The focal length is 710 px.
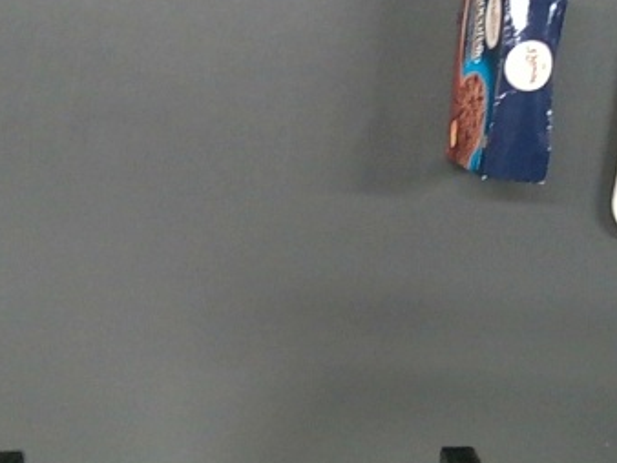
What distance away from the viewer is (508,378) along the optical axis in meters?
0.57

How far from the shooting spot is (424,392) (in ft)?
1.88

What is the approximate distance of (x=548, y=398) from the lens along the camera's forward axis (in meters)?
0.58

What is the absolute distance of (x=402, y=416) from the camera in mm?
578

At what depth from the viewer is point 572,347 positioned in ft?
1.85

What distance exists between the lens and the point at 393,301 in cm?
54.9

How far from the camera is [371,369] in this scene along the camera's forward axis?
22.24 inches

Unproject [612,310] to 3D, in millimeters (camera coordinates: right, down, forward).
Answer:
(234, 61, 555)

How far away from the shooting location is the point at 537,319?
557 millimetres

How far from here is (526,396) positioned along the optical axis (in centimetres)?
57.5
